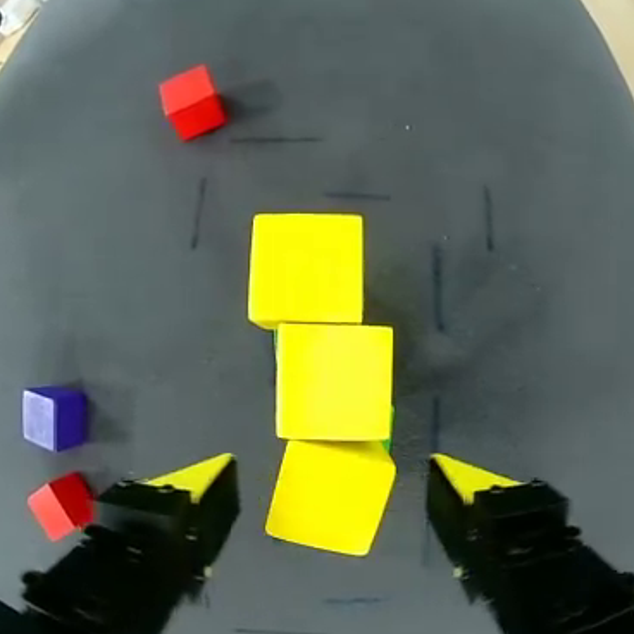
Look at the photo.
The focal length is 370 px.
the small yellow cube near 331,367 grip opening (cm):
3
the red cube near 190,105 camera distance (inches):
6
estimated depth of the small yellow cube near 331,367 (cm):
9
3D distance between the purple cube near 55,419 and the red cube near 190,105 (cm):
19
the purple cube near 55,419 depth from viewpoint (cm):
14
